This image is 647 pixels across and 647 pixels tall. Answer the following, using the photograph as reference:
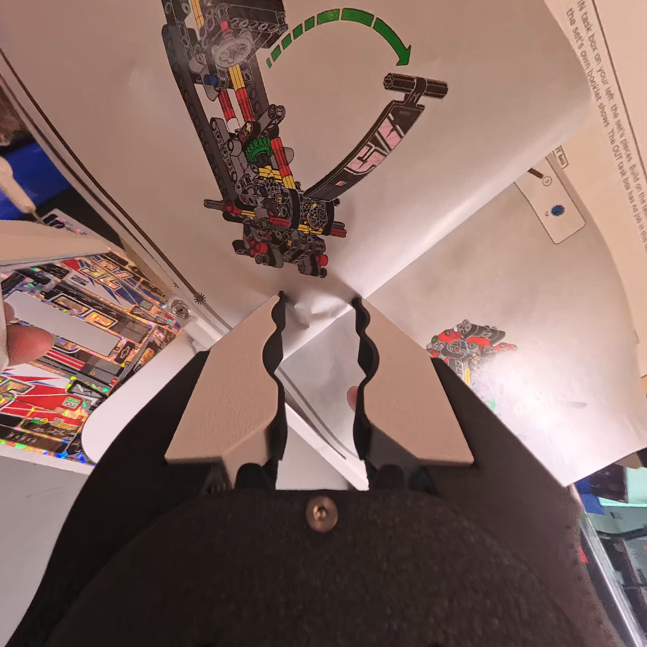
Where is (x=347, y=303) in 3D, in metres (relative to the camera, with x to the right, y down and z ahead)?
(0.013, -0.011, 0.147)

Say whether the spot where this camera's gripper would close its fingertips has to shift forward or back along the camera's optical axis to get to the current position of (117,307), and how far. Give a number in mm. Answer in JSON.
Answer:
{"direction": "forward", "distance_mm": 125}

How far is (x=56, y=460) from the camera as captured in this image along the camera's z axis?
210 millimetres

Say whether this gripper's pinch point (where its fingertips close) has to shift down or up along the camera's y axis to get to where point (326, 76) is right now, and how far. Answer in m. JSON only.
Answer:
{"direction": "up", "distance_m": 0.089}

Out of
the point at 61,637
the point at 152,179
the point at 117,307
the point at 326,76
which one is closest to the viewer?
the point at 61,637

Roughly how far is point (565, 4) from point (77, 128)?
235 mm

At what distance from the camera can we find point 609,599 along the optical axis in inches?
9.11

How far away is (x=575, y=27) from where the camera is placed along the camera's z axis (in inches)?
4.79

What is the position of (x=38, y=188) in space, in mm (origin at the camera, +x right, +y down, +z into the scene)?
(-246, -117, 234)

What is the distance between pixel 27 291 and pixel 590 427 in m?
0.46

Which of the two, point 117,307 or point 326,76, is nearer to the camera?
point 326,76

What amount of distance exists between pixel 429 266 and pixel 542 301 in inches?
2.57

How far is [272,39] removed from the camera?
0.11 meters

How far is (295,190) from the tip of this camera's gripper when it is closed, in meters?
0.06

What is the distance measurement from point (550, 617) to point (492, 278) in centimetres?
13.7

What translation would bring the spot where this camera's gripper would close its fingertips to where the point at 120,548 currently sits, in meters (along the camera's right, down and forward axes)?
(-0.036, 0.054, -0.105)

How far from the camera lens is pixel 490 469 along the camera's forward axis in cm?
6.0

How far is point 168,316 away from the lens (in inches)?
12.22

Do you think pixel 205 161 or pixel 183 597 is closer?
pixel 183 597

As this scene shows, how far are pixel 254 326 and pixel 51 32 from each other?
171 millimetres

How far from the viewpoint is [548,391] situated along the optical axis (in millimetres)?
178

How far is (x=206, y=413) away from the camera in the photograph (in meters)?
0.07

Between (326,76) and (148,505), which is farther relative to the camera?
(326,76)

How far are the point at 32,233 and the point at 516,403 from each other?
269 millimetres

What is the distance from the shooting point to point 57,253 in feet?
0.36

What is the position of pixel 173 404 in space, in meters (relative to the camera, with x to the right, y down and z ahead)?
(-0.041, 0.022, 0.075)

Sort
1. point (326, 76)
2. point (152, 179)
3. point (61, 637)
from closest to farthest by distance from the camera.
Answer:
point (61, 637) < point (326, 76) < point (152, 179)
